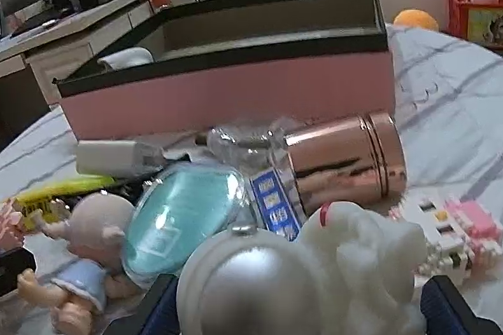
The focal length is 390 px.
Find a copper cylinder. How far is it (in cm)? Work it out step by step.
Position in the image: (349, 159)
Endpoints: (294, 176), (402, 150)
Span in pixels = sqrt((402 - 294)^2 + (176 - 150)^2) = 111 px
Real span: about 5.1 cm
Distance = focal length * real span / span in pixels = 390 * 5.1 / 111 = 17.9 cm
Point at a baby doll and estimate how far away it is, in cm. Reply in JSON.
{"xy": [80, 290], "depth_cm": 14.8}
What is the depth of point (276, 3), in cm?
43.9
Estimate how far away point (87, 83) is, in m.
0.28
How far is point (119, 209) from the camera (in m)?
0.18
